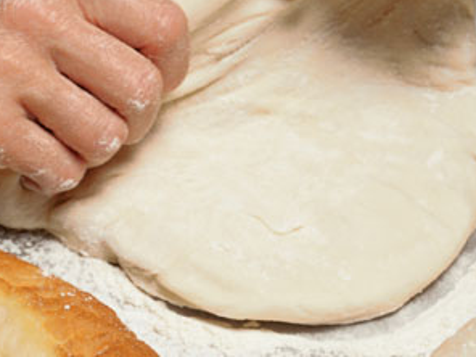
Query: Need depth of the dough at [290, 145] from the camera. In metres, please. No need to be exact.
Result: 0.55 m
